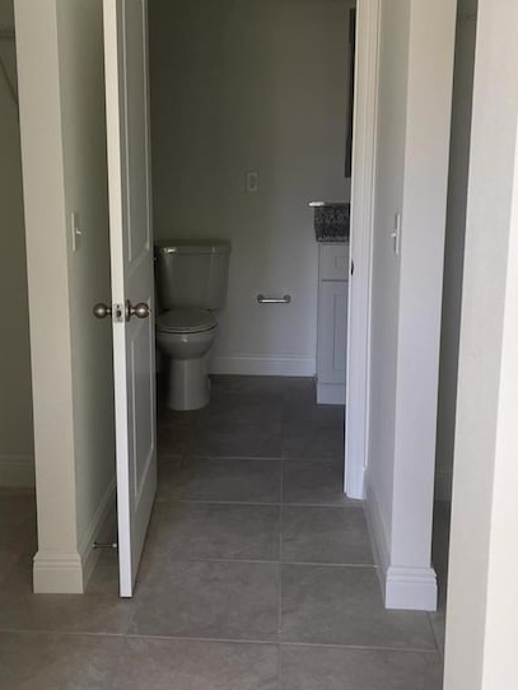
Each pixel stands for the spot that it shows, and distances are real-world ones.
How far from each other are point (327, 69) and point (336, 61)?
0.20 feet

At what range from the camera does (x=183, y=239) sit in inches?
169

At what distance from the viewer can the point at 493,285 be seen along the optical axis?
4.01ft

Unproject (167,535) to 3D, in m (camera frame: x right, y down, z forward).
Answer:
(-0.32, 0.66, 2.82)

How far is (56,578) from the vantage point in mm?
2455

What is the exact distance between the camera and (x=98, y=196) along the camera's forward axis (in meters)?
2.56

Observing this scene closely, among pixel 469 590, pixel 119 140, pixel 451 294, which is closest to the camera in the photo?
pixel 469 590

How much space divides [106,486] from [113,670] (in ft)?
2.58

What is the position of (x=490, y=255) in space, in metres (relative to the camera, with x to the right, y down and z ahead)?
(0.36, -0.14, 1.23)

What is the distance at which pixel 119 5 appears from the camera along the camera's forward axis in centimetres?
209

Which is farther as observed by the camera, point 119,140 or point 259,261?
point 259,261

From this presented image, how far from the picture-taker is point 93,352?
2.56 m

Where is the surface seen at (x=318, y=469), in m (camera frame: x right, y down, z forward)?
(0.24, 0.51, 3.34)

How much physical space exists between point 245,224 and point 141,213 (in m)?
1.74

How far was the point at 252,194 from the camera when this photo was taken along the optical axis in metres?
4.26

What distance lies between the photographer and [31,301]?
7.40ft

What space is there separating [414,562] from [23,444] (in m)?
1.53

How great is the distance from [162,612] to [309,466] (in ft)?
3.71

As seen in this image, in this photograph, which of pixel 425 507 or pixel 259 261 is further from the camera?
pixel 259 261

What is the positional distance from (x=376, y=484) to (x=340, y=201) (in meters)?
1.85

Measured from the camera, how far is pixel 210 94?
4145 mm

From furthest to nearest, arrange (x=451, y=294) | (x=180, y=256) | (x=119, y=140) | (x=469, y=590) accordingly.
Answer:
(x=180, y=256)
(x=451, y=294)
(x=119, y=140)
(x=469, y=590)

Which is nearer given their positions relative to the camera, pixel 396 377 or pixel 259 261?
pixel 396 377
